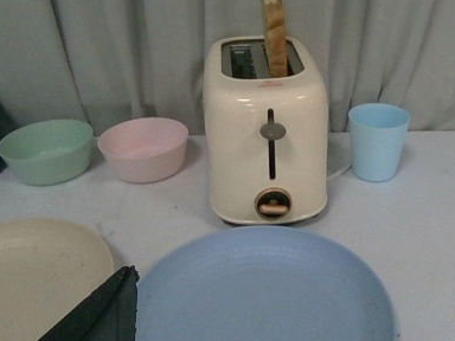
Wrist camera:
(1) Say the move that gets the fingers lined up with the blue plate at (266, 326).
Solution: Left 1.5 cm, down 25.6 cm.
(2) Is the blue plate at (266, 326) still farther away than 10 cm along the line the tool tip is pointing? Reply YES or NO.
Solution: YES.
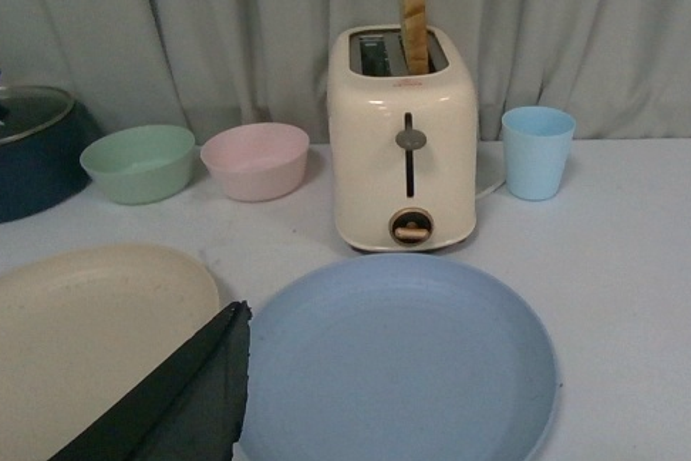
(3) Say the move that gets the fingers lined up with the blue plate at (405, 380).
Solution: Left 1.3 cm, down 25.6 cm.
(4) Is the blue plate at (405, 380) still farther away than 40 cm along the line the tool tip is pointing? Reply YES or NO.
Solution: NO.
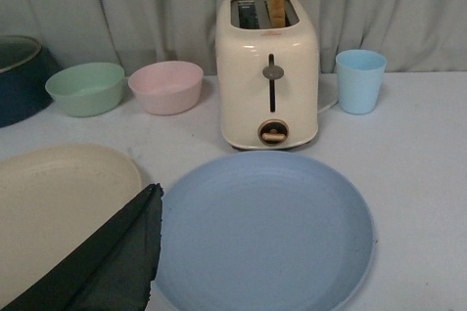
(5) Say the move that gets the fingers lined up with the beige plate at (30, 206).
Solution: Left 28.3 cm, down 25.4 cm.
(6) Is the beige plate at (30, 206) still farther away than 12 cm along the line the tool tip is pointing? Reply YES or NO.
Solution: YES.
